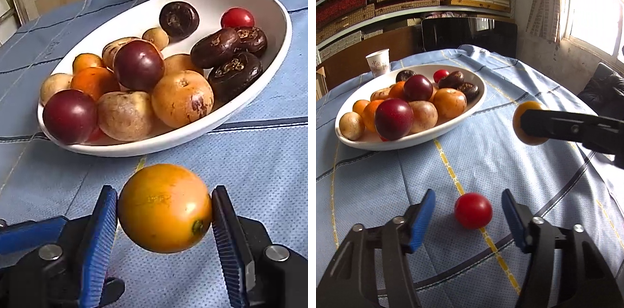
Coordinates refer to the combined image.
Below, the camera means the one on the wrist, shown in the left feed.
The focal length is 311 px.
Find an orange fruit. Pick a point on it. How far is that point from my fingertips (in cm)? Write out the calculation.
Where the fingertips would meet: pixel (168, 201), depth ≈ 12.9 cm
Orange fruit: pixel (164, 208), depth ≈ 10.9 cm
Forward = object depth − fingertip depth = 10.9 − 12.9 = -2.0 cm
Right of the fingertips ≈ -0.1 cm
Down from the fingertips ≈ -0.3 cm
Total distance = √(forward² + right² + down²) = √((-2.0)² + (-0.1)² + (-0.3)²) = 2.0 cm
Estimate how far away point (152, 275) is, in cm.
16.7
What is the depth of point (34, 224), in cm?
18.3
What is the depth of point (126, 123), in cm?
21.8
